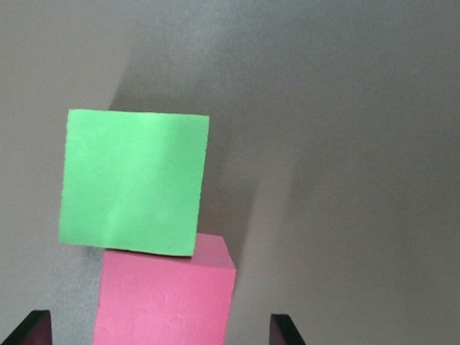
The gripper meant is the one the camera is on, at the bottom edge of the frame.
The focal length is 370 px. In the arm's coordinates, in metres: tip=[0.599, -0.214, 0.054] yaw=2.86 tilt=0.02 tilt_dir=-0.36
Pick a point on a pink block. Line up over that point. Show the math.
Pink block: pixel (163, 304)
Spot straight below the gripper: (161, 330)
Offset right in the picture: about 0.001 m
Offset up in the picture: about 0.013 m
Picture right, in the arm's axes = (cos(yaw), sin(yaw)) = (cos(2.86), sin(2.86)) = (-0.961, 0.278)
Picture up, in the arm's axes = (-sin(yaw), cos(yaw)) = (-0.278, -0.961)
Move = offset right * picture right + offset up * picture up = 0.001 * (-0.961, 0.278) + 0.013 * (-0.278, -0.961) = (-0.005, -0.012) m
New position = tip + move = (0.599, -0.214) + (-0.005, -0.012) = (0.594, -0.226) m
Distance to move = sqrt((-0.005)^2 + (-0.012)^2) = 0.013 m
Lined up to begin with (within 0.02 m)? 0.013 < 0.02, so yes
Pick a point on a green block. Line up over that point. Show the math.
Green block: pixel (133, 164)
Spot straight below the gripper: (161, 330)
Offset right in the picture: about -0.009 m
Offset up in the picture: about 0.075 m
Picture right, in the arm's axes = (cos(yaw), sin(yaw)) = (cos(2.86), sin(2.86)) = (-0.961, 0.278)
Picture up, in the arm's axes = (-sin(yaw), cos(yaw)) = (-0.278, -0.961)
Move = offset right * picture right + offset up * picture up = -0.009 * (-0.961, 0.278) + 0.075 * (-0.278, -0.961) = (-0.012, -0.075) m
New position = tip + move = (0.599, -0.214) + (-0.012, -0.075) = (0.587, -0.289) m
Distance to move = sqrt((-0.012)^2 + (-0.075)^2) = 0.076 m
Lined up to begin with (within 0.02 m)? 0.076 >= 0.02, so no
